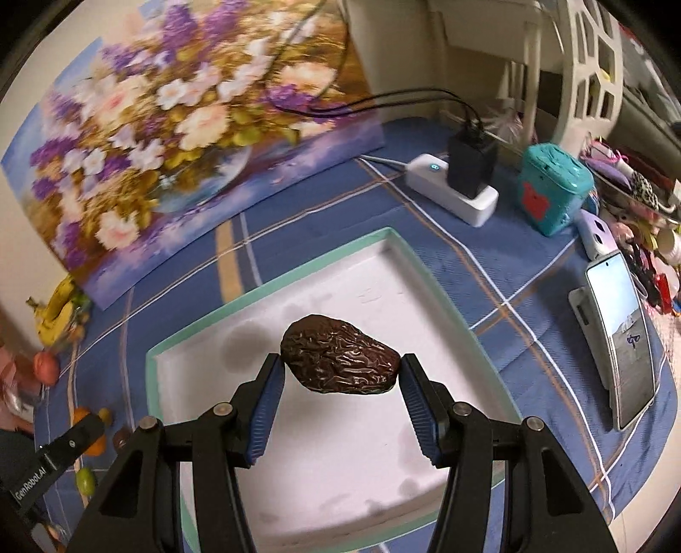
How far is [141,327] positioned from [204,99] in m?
0.319

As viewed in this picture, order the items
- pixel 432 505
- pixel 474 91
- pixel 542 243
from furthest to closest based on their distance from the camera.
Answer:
pixel 474 91, pixel 542 243, pixel 432 505

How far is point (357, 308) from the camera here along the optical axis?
234mm

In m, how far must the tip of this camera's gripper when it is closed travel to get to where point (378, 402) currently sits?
0.083

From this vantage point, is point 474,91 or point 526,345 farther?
point 474,91

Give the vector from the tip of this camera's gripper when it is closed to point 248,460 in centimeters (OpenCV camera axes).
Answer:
(-2.7, 1.2, -6.9)

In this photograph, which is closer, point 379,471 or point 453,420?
point 453,420

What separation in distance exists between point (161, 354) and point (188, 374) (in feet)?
0.132

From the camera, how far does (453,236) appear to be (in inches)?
10.07

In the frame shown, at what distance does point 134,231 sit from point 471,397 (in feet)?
1.527

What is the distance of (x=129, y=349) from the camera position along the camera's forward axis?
273mm

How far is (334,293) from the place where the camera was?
0.809ft

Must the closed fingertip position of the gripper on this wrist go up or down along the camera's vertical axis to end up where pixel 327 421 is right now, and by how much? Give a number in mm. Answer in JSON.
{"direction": "down", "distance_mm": 66}

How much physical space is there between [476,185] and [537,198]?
0.082 m

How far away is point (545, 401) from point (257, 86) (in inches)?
18.28

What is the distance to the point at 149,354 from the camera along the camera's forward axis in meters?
0.223

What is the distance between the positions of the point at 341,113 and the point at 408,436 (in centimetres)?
39.6

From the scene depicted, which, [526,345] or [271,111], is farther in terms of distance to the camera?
[271,111]

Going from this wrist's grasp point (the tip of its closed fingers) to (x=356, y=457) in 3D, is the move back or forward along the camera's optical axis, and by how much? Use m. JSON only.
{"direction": "forward", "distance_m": 0.041}

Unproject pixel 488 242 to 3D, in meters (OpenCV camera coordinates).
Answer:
(0.159, -0.053, 0.242)

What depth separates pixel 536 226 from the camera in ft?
0.772

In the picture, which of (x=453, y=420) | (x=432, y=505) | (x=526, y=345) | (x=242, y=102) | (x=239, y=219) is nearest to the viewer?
(x=453, y=420)

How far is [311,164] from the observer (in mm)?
350

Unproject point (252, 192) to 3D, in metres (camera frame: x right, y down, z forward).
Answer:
(-0.126, -0.144, 0.344)

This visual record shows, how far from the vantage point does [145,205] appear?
285mm

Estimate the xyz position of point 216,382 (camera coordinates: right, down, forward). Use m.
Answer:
(-0.120, 0.089, 0.225)

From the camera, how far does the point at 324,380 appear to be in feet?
0.358
